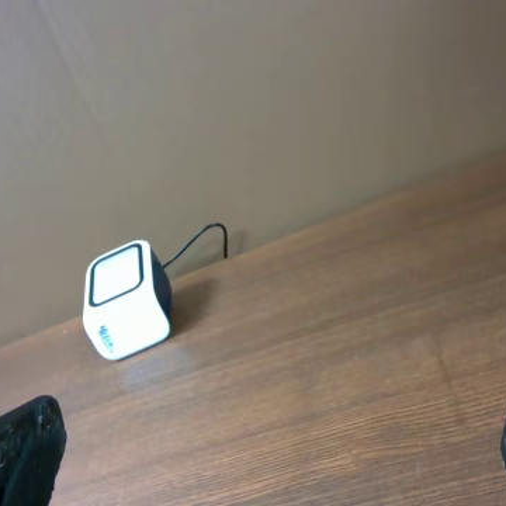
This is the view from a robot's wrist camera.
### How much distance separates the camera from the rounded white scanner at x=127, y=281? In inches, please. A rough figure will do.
21 in.

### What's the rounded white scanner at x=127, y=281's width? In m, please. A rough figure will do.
0.10 m.

